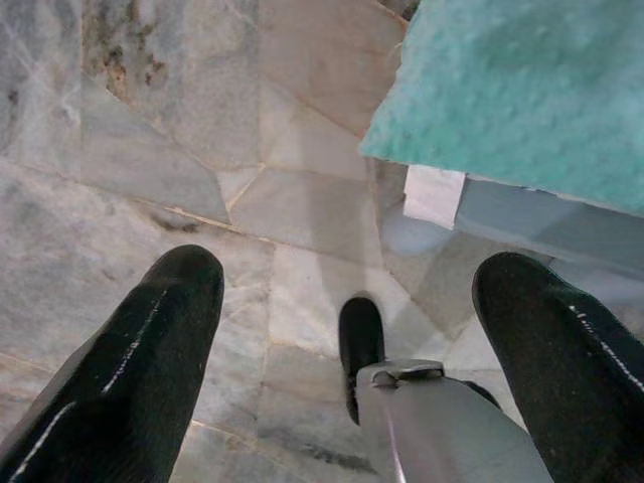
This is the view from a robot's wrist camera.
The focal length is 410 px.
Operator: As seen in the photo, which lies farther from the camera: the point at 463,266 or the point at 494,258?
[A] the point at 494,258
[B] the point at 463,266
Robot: B
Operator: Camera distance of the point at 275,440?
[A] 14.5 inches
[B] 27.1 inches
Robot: B
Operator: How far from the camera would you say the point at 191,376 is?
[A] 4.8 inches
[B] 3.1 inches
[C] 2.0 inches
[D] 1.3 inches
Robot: B
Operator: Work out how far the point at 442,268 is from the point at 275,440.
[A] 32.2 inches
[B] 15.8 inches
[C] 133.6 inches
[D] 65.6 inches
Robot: B
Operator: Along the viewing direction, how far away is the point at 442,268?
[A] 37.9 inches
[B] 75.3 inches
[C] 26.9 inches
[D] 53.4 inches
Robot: C
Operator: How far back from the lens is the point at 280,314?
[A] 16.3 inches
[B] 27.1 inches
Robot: B
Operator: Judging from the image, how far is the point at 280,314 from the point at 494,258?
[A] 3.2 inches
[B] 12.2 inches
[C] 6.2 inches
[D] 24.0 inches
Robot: D
